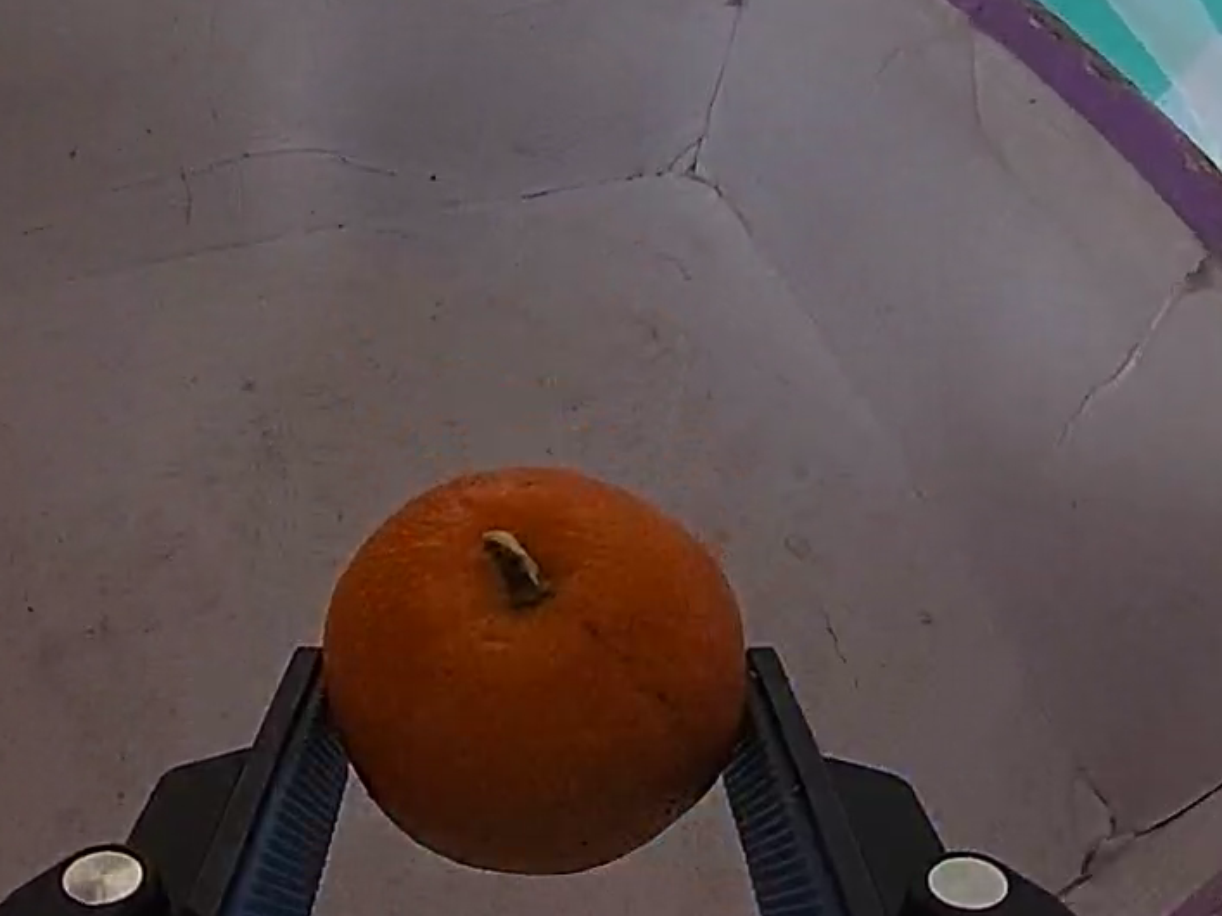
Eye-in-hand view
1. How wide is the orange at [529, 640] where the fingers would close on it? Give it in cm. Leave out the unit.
4.3
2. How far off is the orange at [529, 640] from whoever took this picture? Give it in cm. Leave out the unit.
9.9
